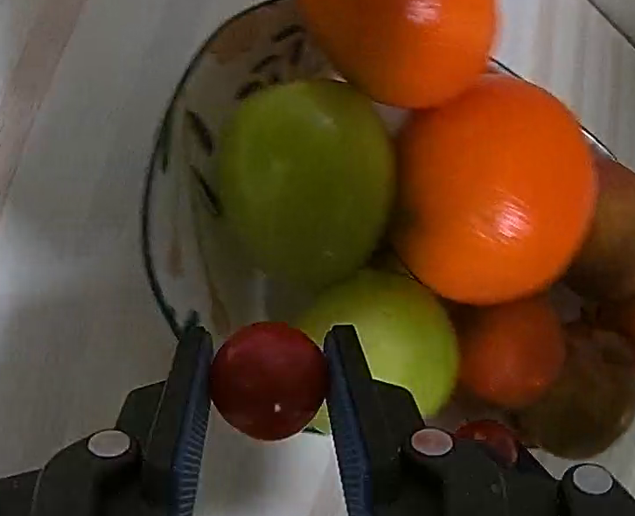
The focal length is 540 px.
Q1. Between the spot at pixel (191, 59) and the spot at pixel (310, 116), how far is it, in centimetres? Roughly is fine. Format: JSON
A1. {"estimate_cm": 7}

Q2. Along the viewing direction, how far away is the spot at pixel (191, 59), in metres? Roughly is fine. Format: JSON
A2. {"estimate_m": 0.19}

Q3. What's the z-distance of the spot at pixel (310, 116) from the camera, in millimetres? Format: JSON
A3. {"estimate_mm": 159}

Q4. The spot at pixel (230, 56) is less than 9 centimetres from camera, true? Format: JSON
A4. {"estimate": false}

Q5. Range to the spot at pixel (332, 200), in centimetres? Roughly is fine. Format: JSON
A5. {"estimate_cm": 16}

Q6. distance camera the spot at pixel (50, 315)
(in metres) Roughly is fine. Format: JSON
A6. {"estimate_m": 0.18}

